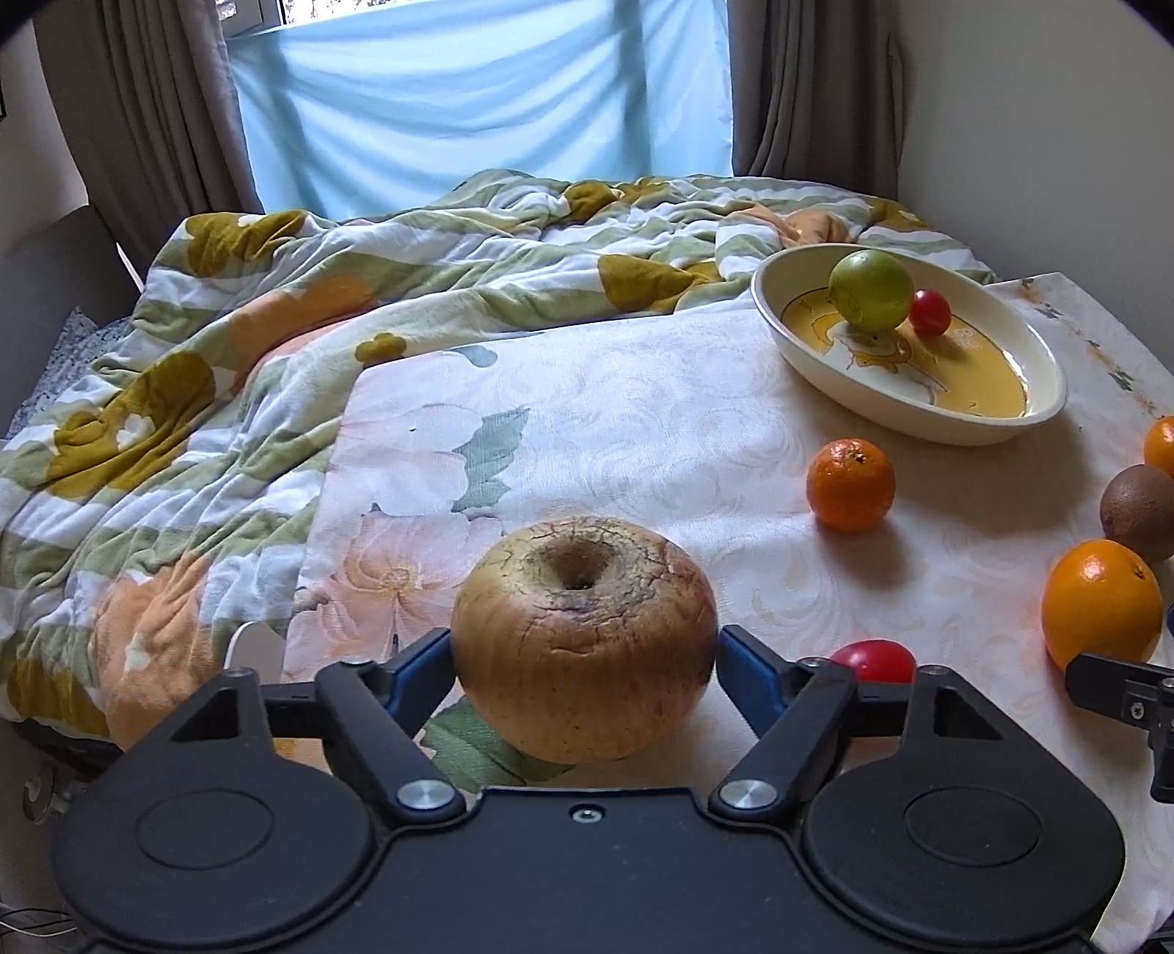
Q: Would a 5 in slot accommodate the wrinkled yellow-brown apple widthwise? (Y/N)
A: Y
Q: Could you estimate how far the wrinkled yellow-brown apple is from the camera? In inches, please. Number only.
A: 4.5
